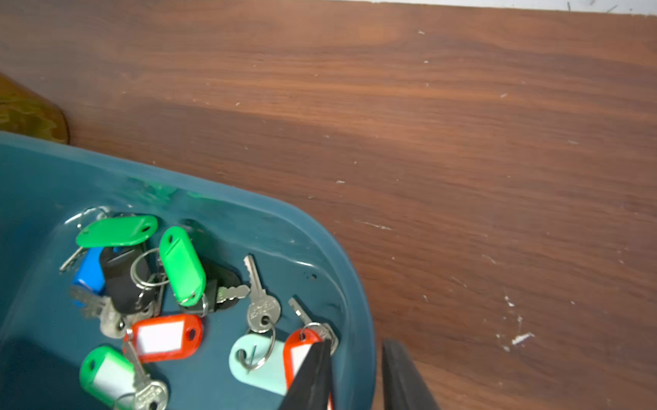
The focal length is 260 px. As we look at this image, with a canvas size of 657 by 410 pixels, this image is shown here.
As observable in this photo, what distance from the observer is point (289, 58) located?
0.21m

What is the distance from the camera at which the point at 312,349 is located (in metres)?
0.09

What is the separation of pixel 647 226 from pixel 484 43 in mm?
143

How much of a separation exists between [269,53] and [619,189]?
0.25 metres

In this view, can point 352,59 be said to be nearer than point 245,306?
No

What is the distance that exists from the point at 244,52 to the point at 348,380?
0.24 meters

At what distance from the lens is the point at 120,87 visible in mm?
244

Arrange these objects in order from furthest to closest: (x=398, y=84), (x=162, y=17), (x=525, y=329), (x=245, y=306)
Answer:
(x=162, y=17)
(x=398, y=84)
(x=245, y=306)
(x=525, y=329)

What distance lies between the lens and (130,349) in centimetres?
16.1

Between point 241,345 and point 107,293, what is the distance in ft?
0.34

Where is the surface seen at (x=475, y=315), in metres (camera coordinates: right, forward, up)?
(0.077, 0.129, -0.054)

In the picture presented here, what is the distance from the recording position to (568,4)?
7.06 inches

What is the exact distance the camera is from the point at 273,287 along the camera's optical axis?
0.517ft

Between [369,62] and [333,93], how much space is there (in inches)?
1.42

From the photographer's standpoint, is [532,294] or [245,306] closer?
[532,294]

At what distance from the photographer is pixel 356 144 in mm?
177

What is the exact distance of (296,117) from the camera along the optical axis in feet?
0.64

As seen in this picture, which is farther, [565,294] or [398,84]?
[398,84]

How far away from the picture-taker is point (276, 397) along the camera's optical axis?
0.14 m

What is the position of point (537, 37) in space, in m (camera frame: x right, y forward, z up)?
(0.147, 0.175, 0.110)

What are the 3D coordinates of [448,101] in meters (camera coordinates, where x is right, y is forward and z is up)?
(0.082, 0.173, 0.066)

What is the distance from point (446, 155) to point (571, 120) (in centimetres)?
7.8

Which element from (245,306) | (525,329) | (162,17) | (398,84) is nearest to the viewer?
(525,329)
